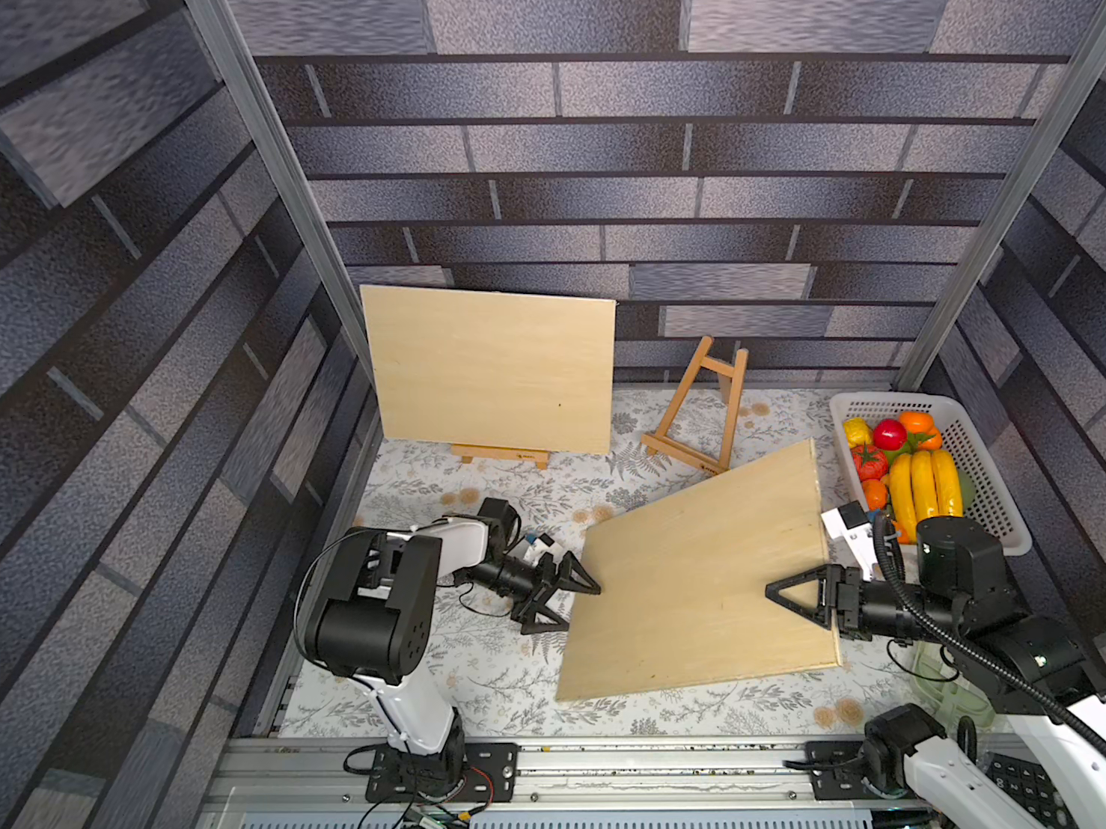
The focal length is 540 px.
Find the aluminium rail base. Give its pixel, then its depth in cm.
(691, 797), 74.8 cm
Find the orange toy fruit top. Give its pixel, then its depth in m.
(920, 423), 1.036 m
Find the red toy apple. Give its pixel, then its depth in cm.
(890, 435), 101.9 cm
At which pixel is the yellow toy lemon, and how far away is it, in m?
(857, 432), 1.050 m
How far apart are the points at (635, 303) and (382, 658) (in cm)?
82.5
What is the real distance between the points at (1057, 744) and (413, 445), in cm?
107.2
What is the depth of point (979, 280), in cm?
102.6
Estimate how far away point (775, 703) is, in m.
0.815
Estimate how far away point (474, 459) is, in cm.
110.5
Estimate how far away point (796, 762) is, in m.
0.767
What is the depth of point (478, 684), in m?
0.837
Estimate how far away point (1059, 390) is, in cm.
83.4
